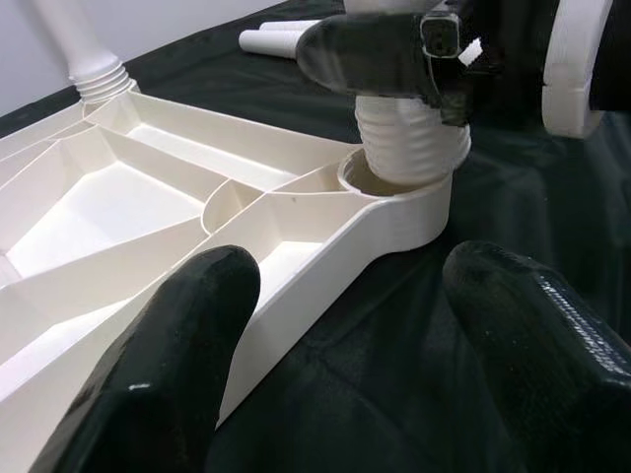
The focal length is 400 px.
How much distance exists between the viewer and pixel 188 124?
333 millimetres

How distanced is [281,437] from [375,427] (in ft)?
0.11

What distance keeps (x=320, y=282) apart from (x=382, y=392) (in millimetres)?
49

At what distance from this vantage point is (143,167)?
0.30 metres

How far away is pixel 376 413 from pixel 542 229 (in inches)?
4.66

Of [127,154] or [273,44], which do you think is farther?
[273,44]

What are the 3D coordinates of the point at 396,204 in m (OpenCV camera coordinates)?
(0.034, -0.013, 0.176)

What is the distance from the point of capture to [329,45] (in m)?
0.14

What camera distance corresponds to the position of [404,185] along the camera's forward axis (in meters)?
0.18

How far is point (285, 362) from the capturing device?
0.521 ft

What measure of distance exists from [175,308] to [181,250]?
146mm

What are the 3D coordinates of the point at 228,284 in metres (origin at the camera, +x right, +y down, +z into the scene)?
(-0.019, 0.010, 0.083)

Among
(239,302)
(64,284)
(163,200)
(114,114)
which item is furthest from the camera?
(114,114)

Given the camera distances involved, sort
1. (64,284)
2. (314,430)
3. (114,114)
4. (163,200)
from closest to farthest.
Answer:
1. (314,430)
2. (64,284)
3. (163,200)
4. (114,114)

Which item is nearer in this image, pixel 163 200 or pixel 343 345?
pixel 343 345

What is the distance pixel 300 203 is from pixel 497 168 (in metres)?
0.12

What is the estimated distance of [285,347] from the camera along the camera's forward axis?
0.537ft

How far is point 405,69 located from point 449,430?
4.48 inches

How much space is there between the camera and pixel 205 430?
2.63 inches

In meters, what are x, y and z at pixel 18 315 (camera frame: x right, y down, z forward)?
(-0.143, 0.039, 0.190)

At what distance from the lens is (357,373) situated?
0.15 m

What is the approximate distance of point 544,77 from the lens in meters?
0.11
